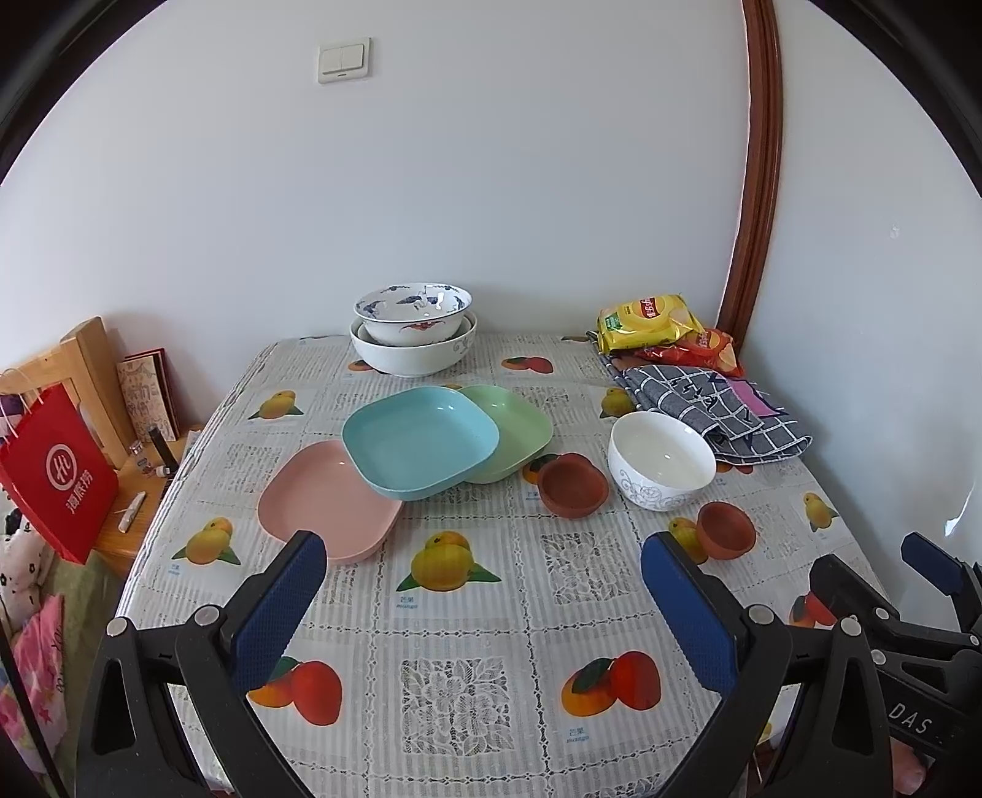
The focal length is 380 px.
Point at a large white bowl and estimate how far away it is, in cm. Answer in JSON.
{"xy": [413, 356], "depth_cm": 49.7}
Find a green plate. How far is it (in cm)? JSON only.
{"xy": [514, 430], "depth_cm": 46.2}
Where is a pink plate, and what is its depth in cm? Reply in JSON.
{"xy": [326, 499], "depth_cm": 35.7}
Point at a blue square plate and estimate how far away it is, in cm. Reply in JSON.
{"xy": [419, 439], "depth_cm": 39.7}
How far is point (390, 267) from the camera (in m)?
0.61
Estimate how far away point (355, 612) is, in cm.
27.0
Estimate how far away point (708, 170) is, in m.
0.53
